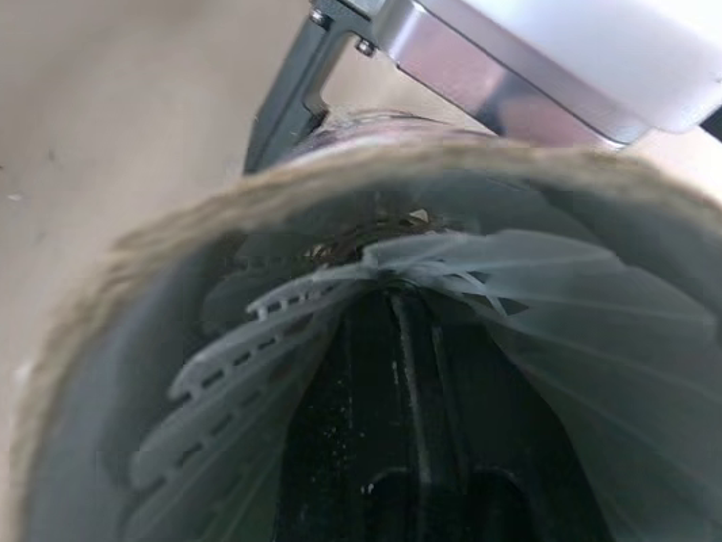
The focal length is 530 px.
I want to know how far the shuttlecock located at x=575, y=338 is from the camera.
=> 7.3 centimeters
Estimate depth: point x=579, y=382.
=> 7.5 centimeters
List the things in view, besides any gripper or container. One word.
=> Shuttlecock
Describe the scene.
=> The camera looks down into a round tube with a rough, tan rim and a grey inside. Pale, translucent feather-like vanes fan out around a dark gripper part reaching into it. Outside the tube are a beige surface and a shiny silver device with a dark bracket.
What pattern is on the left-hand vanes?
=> Rows of small slots
